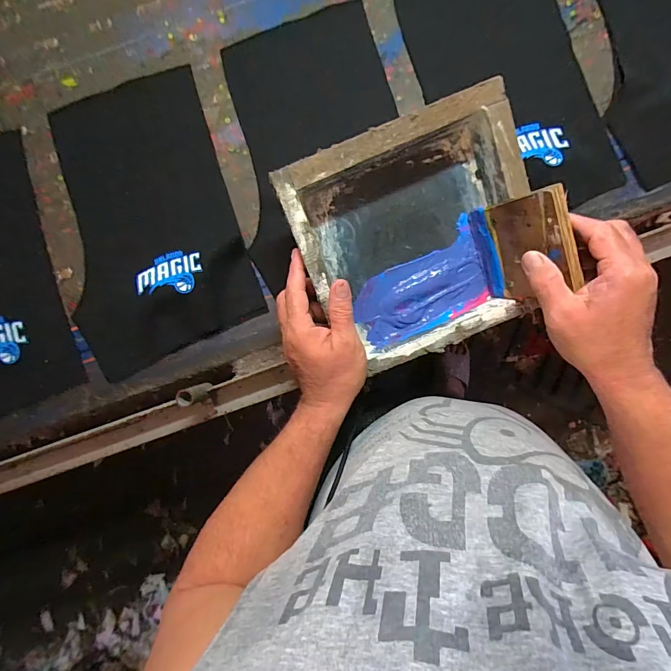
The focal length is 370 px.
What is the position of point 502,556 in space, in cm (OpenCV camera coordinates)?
(11.1, 14.7, 24.3)

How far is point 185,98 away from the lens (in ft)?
1.611

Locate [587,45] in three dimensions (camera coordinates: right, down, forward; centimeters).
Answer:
(32.4, -37.1, 48.3)

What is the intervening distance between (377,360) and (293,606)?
241 millimetres

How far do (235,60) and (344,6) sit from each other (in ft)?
0.531

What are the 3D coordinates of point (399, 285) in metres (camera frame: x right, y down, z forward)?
(0.075, -0.059, 0.439)

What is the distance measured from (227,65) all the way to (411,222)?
338mm

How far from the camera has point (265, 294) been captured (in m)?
0.490

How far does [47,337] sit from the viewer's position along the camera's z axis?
63.3cm

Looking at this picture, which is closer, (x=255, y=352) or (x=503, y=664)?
(x=503, y=664)

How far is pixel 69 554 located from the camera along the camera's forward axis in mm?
1375

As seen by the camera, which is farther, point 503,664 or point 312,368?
point 312,368

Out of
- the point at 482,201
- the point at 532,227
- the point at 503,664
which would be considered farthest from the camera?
the point at 482,201

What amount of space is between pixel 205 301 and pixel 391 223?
24.4 cm

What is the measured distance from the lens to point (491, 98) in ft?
1.169

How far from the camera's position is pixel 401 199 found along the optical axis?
1.358ft

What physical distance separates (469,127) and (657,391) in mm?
306

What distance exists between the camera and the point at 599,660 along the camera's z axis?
0.187 m

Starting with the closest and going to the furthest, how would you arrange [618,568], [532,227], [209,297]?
[618,568]
[532,227]
[209,297]

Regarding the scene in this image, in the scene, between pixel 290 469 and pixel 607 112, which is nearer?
pixel 290 469

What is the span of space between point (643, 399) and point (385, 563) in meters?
0.245

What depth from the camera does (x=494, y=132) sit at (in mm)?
364

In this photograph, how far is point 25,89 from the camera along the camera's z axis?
1.645ft
